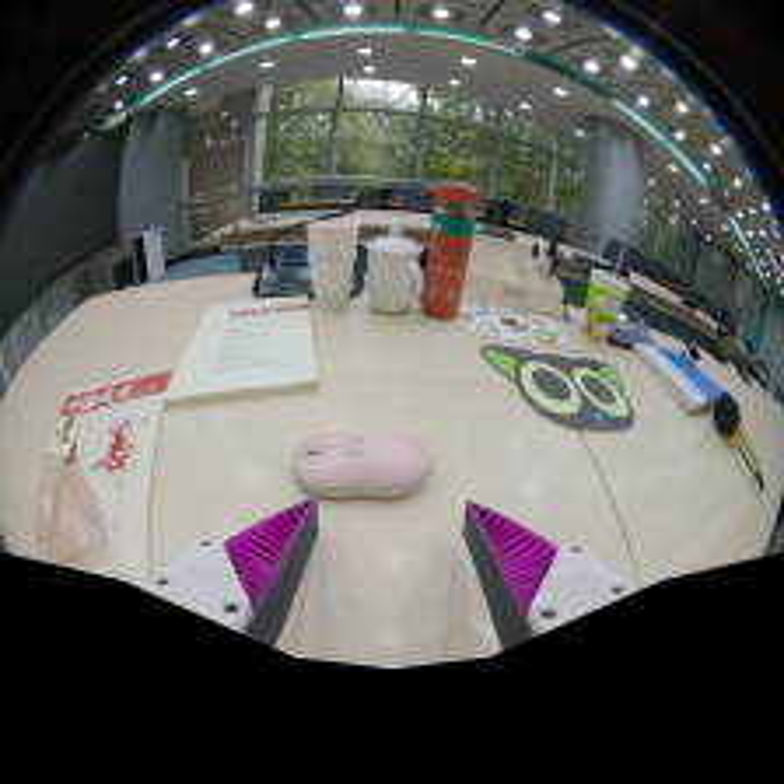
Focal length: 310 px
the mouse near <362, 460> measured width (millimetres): 51
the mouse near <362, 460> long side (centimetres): 10.4
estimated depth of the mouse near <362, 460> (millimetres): 213
